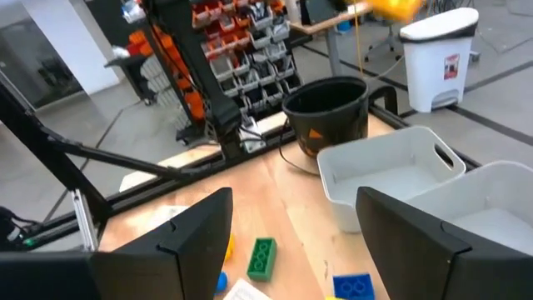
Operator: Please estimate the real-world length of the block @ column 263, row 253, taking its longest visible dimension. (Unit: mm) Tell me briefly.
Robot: It measures roughly 66 millimetres.
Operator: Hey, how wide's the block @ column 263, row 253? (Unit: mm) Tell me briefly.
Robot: About 36 millimetres.
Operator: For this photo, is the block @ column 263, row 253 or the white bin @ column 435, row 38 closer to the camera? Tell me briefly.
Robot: The closer one is the block.
